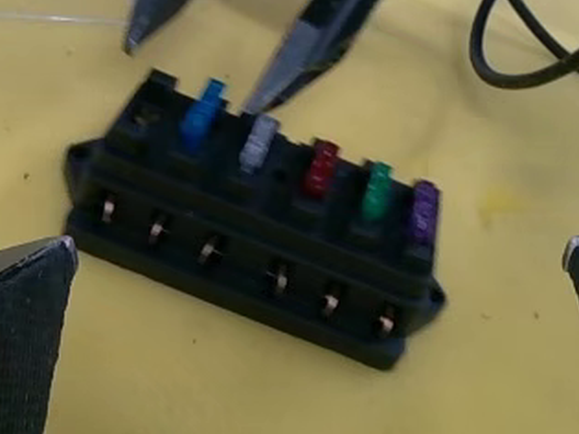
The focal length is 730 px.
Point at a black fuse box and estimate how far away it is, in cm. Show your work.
Position in the image: (295, 260)
Opposite edges: (225, 305), (290, 142)
Apparent span = √((290 - 225)² + (305 - 142)²) = 175 px
Physical span ≈ 4.9 cm
Distance = focal length × physical span / apparent span = 730 × 4.9 / 175 = 20.4 cm
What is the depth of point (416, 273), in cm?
19.0
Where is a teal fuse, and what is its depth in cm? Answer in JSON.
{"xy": [375, 197], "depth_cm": 19.7}
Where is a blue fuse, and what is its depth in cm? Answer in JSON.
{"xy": [197, 124], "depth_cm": 19.3}
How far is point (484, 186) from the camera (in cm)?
26.4
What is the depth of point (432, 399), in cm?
19.8
